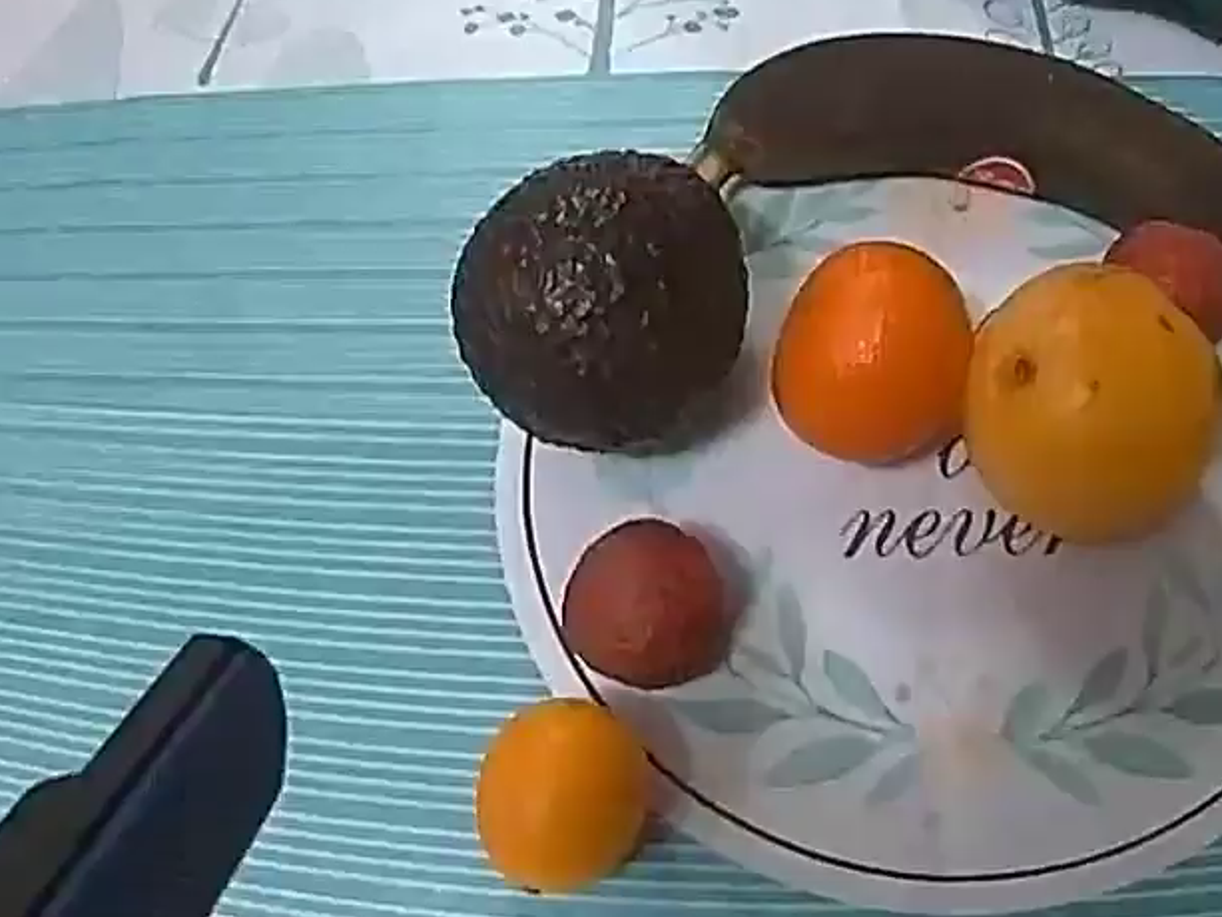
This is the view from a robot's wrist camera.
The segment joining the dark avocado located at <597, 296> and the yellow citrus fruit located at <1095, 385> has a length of 9.6 cm.
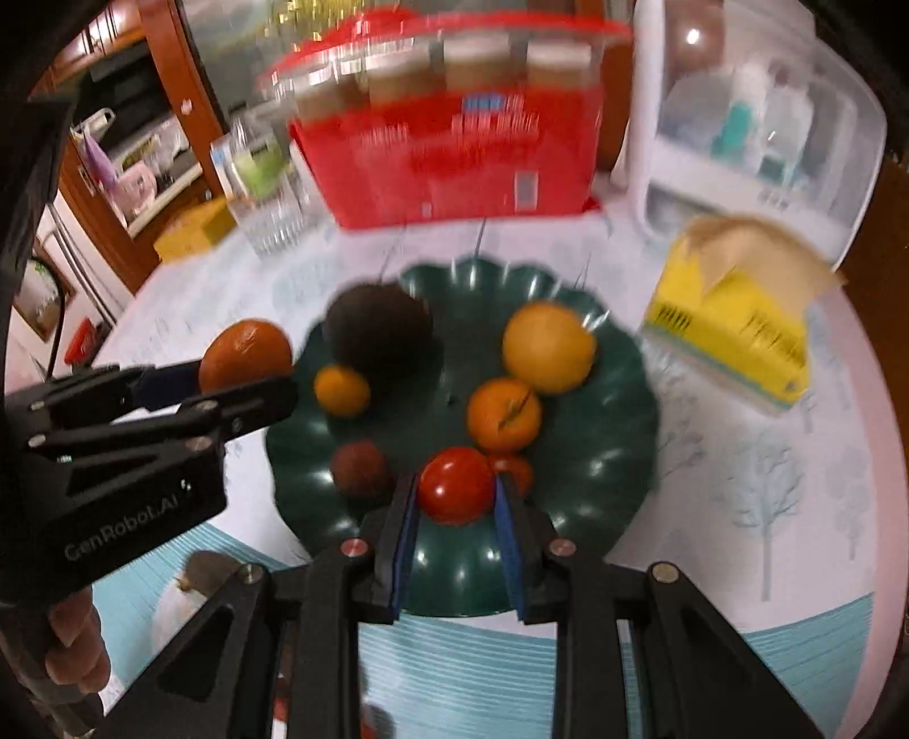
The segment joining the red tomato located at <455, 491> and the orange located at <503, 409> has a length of 7.5 cm.
